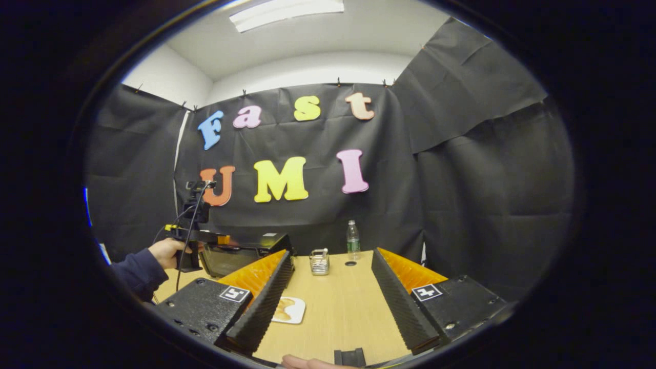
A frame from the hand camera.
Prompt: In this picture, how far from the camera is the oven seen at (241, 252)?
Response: 48 cm.

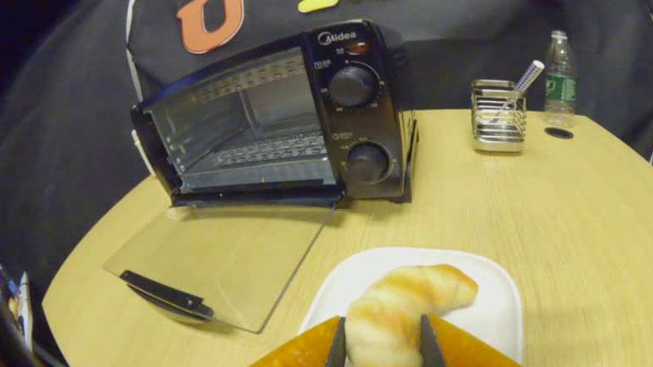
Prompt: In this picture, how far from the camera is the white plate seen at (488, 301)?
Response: 14 cm.

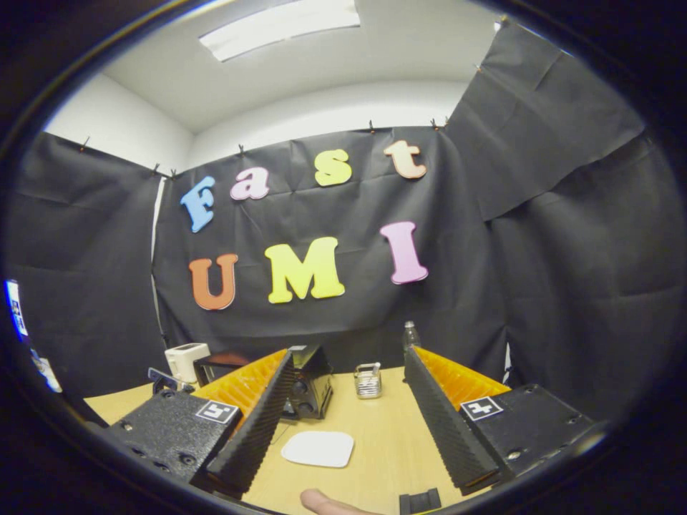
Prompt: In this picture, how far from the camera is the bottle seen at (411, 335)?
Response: 73 cm.

